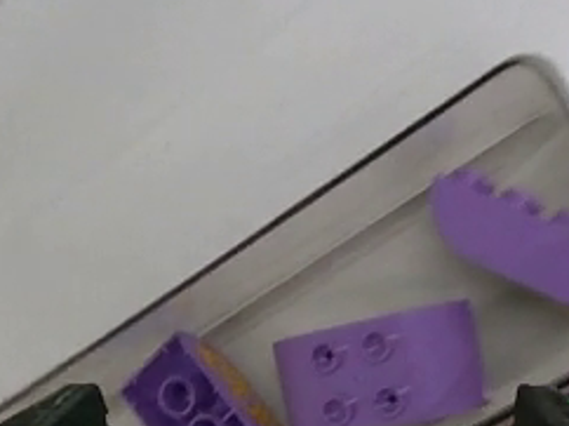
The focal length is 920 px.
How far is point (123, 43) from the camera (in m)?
0.338
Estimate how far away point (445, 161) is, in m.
0.295
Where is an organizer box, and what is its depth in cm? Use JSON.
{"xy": [530, 74], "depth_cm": 28.6}
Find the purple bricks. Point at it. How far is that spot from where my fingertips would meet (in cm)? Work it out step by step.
Where the fingertips would meet: at (301, 405), depth ≈ 14.9 cm
Purple bricks: at (379, 370), depth ≈ 26.1 cm
Ahead = object depth - fingertip depth = 26.1 - 14.9 = 11.2 cm
Right of the fingertips ≈ 1.8 cm
Down from the fingertips ≈ 0.2 cm
Distance = sqrt(ahead^2 + right^2 + down^2) = sqrt(11.2^2 + 1.8^2 + 0.2^2) = 11.3 cm
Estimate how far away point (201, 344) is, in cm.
30.9
